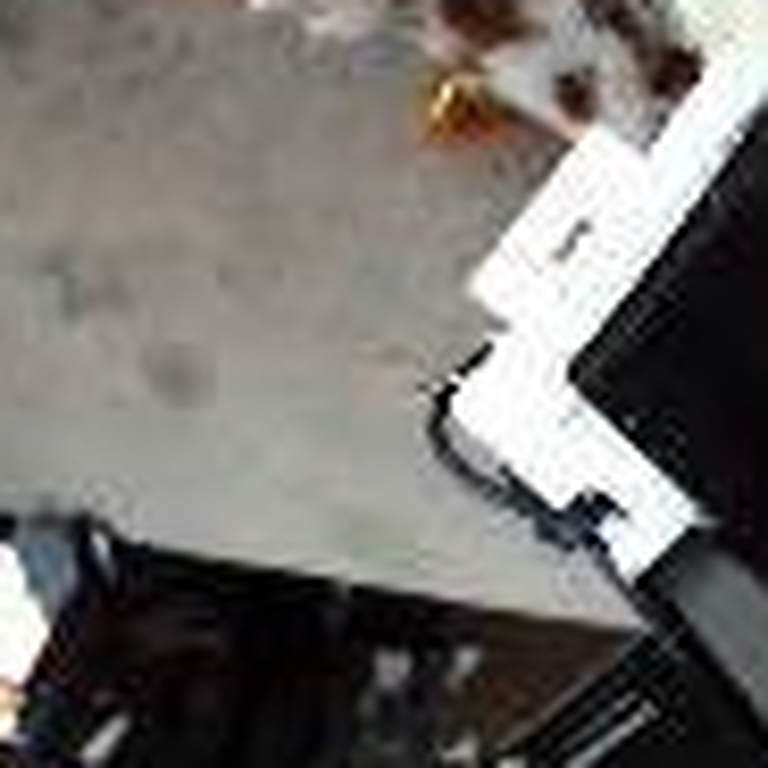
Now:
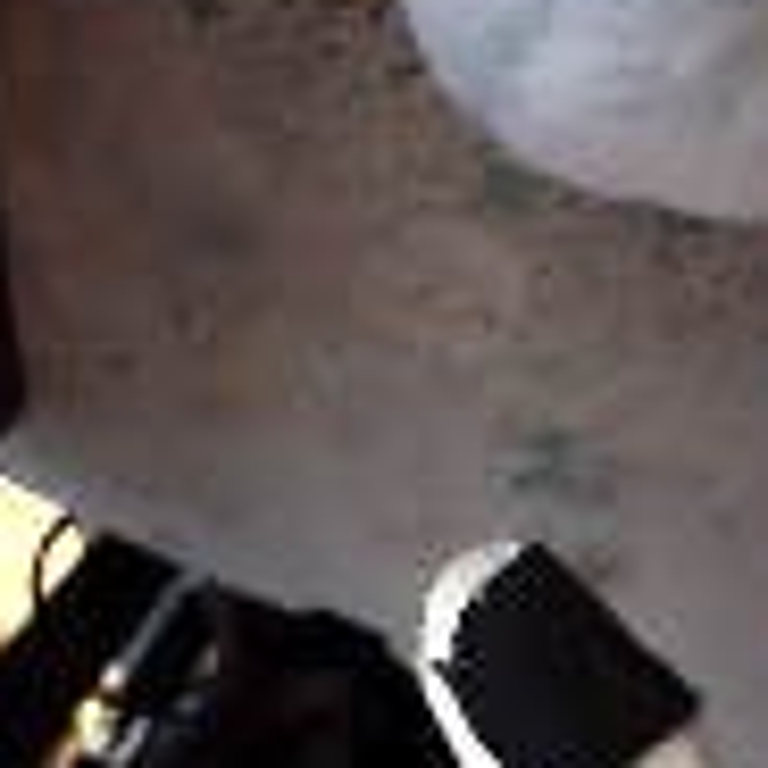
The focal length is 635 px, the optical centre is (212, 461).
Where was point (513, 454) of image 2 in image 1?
[53, 289]
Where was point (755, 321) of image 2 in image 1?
[126, 85]
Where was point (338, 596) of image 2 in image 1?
[48, 487]
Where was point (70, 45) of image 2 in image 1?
out of view
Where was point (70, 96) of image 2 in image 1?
out of view
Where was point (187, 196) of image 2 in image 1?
out of view
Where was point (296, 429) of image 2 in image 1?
out of view
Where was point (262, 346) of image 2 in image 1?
out of view
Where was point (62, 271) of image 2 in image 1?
out of view
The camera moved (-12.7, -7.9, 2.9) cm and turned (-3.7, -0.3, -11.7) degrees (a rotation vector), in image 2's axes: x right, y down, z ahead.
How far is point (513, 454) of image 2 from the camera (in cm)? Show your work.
Same point in image 1: (53, 289)
Lens distortion: too large to triangulate
Depth by eye ≈ 17.6 cm
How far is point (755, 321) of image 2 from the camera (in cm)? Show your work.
Same point in image 1: (126, 85)
Lens distortion: too large to triangulate
Depth by eye ≈ 11.7 cm
